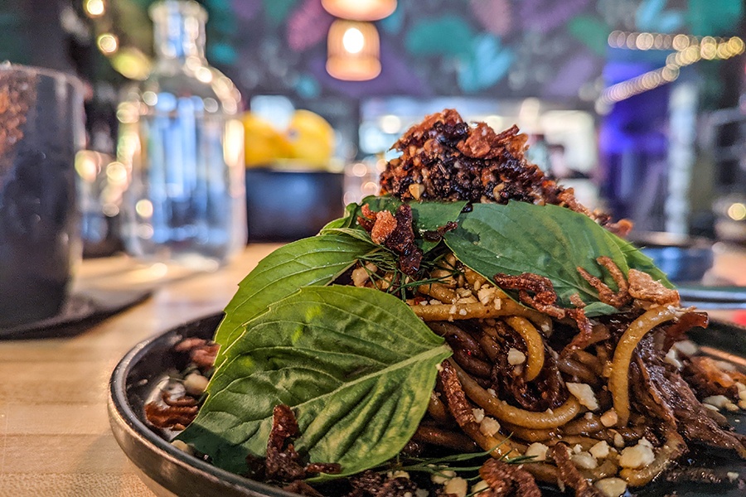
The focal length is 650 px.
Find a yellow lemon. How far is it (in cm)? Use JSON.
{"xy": [311, 138], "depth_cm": 87.0}
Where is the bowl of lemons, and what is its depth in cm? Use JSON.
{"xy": [291, 177], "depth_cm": 81.9}
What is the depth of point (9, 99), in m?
0.38
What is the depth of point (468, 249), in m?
0.29
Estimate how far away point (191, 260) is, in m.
0.70
